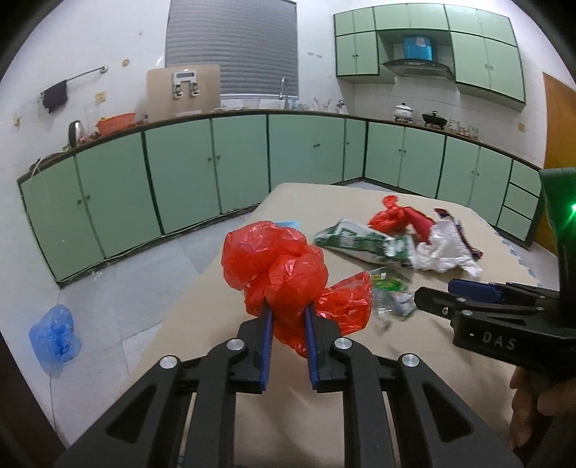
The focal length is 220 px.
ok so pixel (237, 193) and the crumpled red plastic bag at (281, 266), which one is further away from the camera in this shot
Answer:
pixel (237, 193)
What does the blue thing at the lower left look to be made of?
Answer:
It looks like thin, crinkly plastic.
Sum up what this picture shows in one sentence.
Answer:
A black gripper holds a crumpled red item over a table of assorted packages in a kitchen with green cabinets.
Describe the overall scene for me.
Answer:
A kitchen with pale green cabinets and a dark countertop running around the walls, with a light-coloured table in front. The table holds a mix of packages and bags in red, green and white, and a black gripper is holding a crumpled red item above it. A blue plastic bag sits off to the left, and part of a hand shows at the right edge.
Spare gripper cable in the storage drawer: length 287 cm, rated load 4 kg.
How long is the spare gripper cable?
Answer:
287 cm
